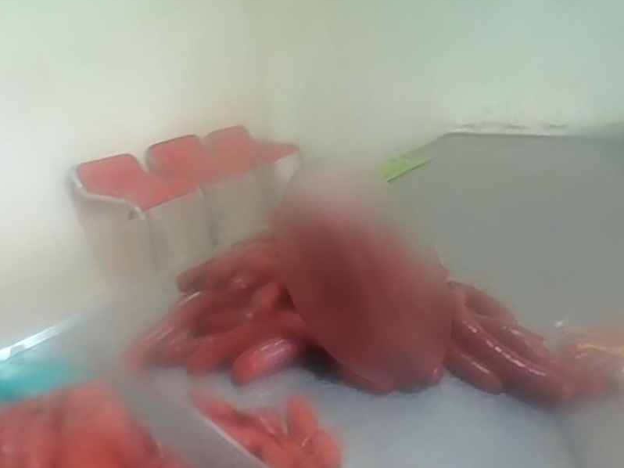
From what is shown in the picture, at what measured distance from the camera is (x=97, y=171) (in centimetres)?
249.2

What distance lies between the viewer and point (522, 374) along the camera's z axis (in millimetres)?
737

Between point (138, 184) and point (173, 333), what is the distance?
6.143ft

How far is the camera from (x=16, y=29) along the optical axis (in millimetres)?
2257

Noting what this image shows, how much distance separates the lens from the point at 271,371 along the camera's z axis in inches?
32.29

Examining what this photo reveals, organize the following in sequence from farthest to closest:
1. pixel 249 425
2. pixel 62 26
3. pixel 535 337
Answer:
pixel 62 26 > pixel 535 337 > pixel 249 425

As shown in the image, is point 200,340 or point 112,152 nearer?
point 200,340

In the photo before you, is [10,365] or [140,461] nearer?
[140,461]

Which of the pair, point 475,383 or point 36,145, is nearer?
point 475,383

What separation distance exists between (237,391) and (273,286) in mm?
190

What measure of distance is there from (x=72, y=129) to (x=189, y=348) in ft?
6.527

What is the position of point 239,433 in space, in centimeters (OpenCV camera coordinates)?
(-9.2, 25.3, 64.1)

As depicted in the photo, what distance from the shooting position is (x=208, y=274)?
3.127ft

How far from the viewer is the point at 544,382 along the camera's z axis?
2.367ft

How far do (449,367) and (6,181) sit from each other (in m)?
2.312

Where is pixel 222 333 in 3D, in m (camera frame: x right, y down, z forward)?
(-0.156, 0.174, 0.889)

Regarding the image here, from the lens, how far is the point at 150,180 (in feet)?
8.499

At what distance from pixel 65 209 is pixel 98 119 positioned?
19.19 inches

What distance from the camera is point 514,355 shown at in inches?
29.76

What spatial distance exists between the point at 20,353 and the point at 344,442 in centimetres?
58.9

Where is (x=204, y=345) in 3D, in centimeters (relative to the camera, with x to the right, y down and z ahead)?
(-18.6, 19.4, 88.1)

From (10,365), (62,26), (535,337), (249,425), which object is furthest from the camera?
(62,26)

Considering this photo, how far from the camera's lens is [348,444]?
78.1cm
